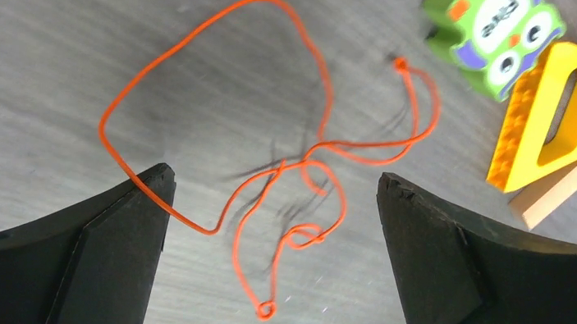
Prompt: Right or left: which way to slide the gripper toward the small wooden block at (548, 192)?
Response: right

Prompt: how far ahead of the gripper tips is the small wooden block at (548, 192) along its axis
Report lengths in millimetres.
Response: 48 millimetres

